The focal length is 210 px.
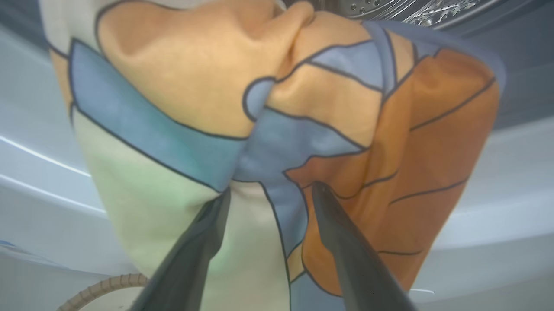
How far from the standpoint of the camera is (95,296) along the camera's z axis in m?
0.169

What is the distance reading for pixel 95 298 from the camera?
0.170 meters
